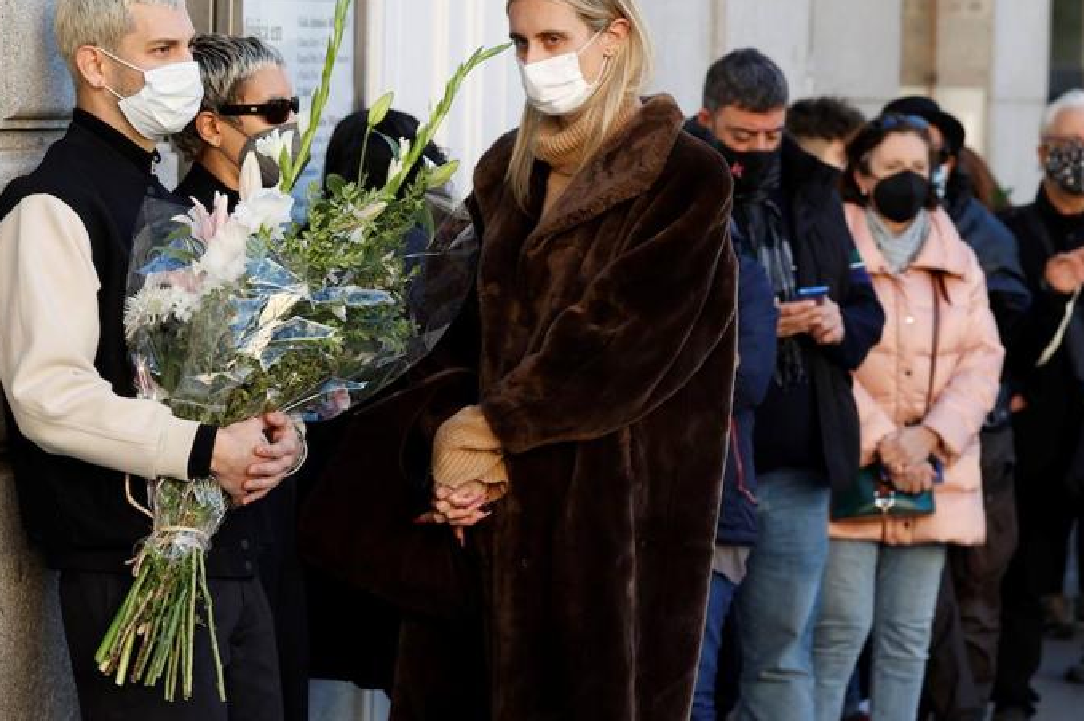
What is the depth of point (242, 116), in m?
5.324
